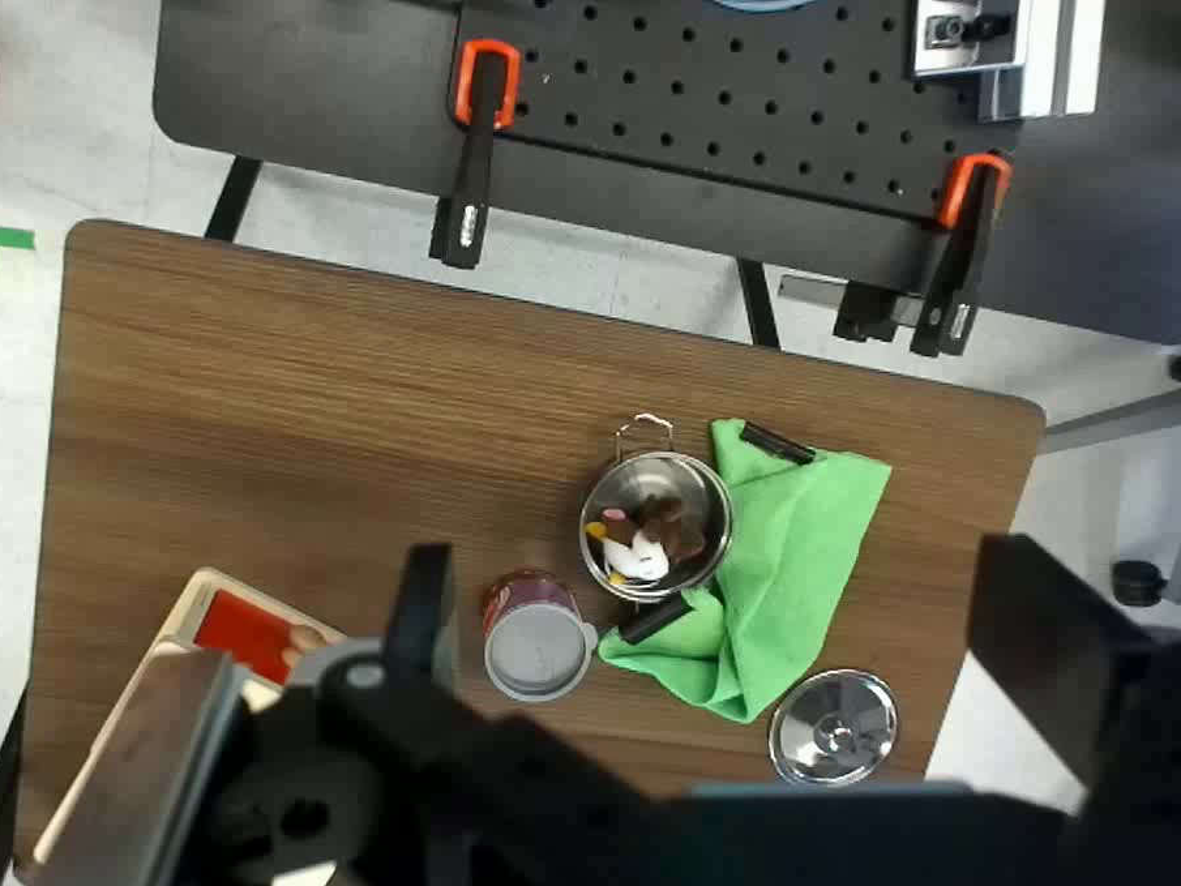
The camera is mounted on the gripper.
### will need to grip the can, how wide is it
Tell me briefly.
Somewhere near 0.070m.

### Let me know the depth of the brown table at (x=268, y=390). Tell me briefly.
Somewhere near 0.578m.

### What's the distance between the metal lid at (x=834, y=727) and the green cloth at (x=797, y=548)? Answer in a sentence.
I get 0.142m.

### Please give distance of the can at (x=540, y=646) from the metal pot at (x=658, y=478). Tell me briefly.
Roughly 0.131m in a straight line.

